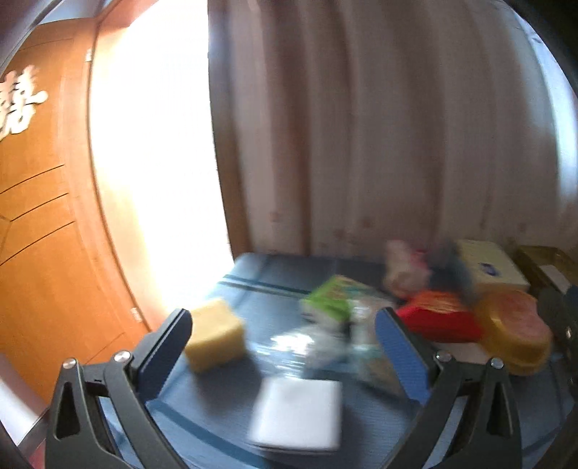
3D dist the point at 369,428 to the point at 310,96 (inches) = 13.7
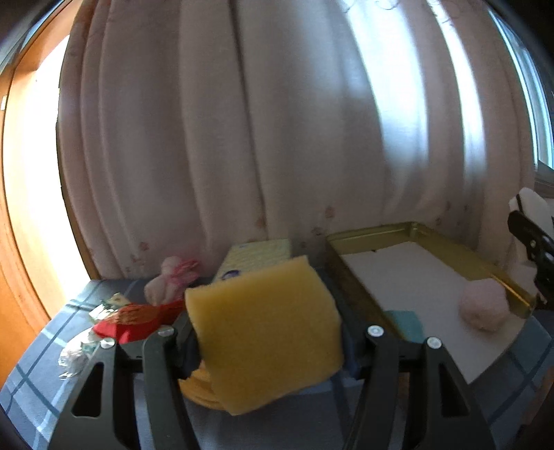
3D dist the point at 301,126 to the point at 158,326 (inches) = 11.6
